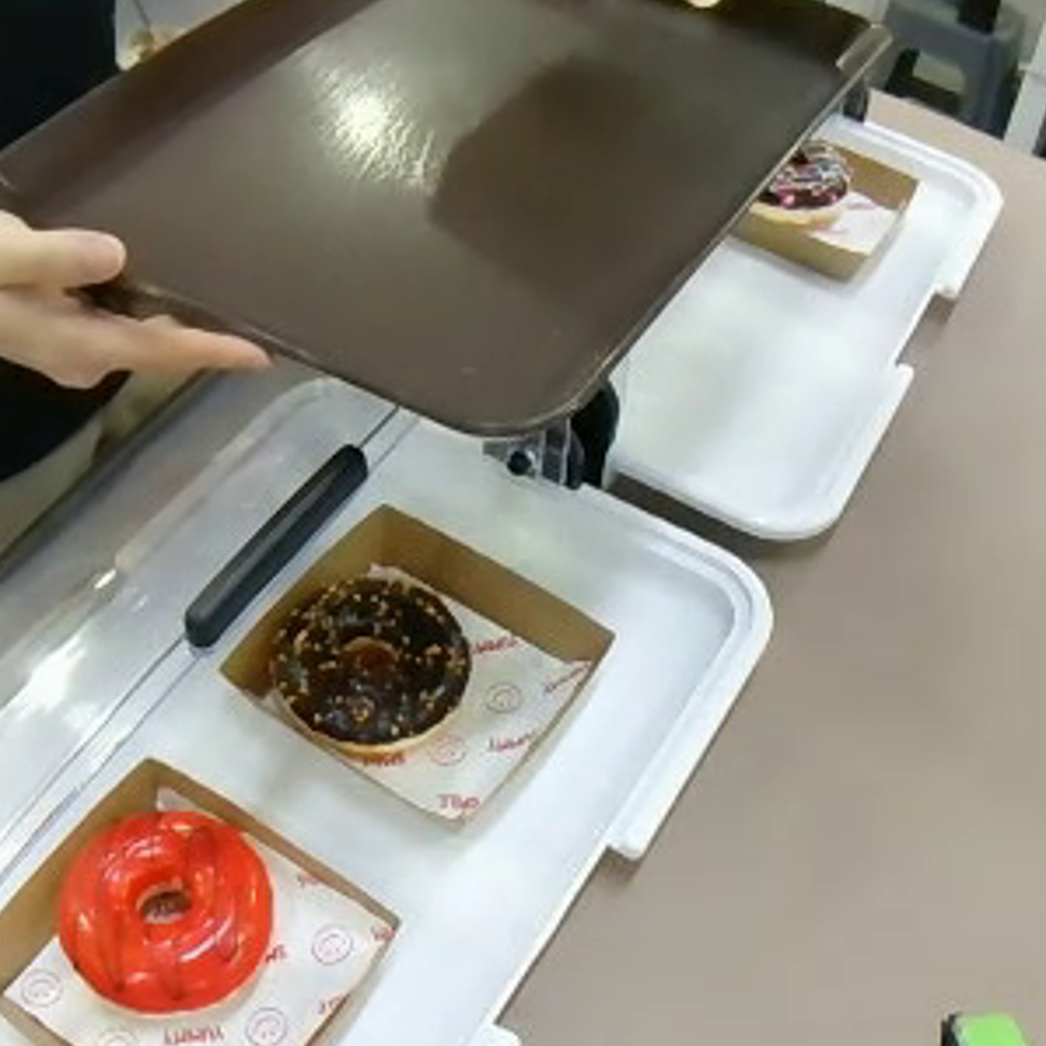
* **estimated width of the red donut at pixel 166,897:** 8.9 cm
* **the red donut at pixel 166,897 ↔ the chocolate donut at pixel 376,659 distance:** 15.3 cm
